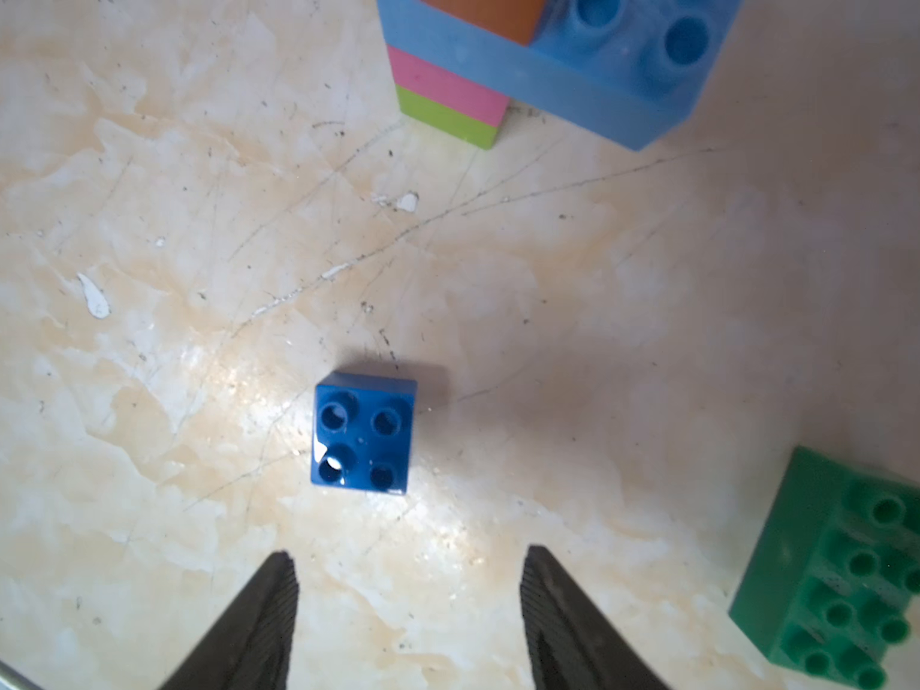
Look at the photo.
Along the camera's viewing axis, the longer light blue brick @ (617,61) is 72 millimeters out.
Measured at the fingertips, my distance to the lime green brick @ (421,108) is 122 millimeters.
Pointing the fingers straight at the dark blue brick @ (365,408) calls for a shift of 12 millimeters to the left and 17 millimeters up.
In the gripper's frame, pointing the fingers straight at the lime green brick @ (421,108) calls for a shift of 5 millimeters to the right and 95 millimeters up.
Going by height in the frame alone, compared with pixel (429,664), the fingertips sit higher.
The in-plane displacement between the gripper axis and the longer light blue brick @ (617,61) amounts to 38 millimeters to the right and 99 millimeters up.
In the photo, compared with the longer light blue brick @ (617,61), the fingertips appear lower.
